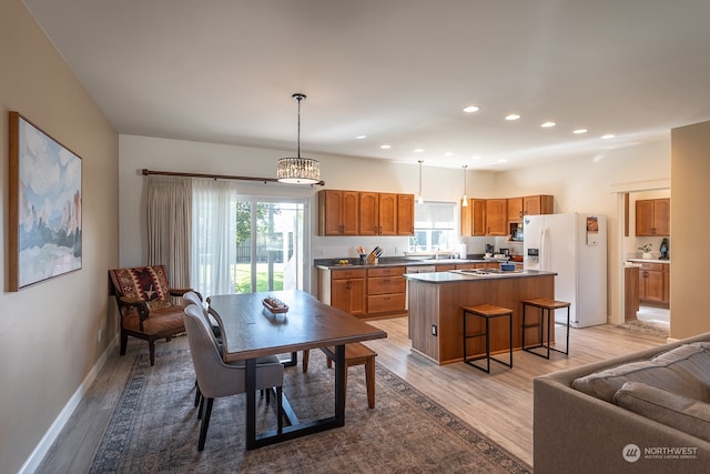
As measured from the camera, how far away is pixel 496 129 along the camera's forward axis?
4461mm

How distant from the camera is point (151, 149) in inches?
195

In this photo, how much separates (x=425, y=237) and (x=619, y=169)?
330cm

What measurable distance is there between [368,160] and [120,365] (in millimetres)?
4663

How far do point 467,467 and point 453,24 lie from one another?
8.83ft

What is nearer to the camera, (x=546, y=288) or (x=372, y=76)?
(x=372, y=76)

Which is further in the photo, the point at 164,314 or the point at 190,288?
the point at 190,288

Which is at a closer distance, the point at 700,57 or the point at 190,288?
the point at 700,57

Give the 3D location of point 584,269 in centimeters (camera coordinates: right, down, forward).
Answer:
(350, 49, 552)

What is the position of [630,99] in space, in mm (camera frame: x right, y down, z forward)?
(2608, -1301, 3420)

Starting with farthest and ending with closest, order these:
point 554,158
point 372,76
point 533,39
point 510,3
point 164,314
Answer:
point 554,158 > point 164,314 > point 372,76 > point 533,39 > point 510,3

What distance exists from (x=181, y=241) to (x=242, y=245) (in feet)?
2.84

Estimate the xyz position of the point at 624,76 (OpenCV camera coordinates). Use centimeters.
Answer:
(218, -130, 293)

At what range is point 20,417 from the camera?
2.00 m

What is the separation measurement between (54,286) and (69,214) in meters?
0.55

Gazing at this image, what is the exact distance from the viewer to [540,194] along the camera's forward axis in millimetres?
6637

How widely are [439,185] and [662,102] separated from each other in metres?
3.91

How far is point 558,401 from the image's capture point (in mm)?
1515

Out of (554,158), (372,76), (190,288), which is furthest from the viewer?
(554,158)

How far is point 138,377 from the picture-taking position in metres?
3.47

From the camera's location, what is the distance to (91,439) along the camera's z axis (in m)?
2.48

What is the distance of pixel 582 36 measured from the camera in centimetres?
234

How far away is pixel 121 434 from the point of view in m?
2.52
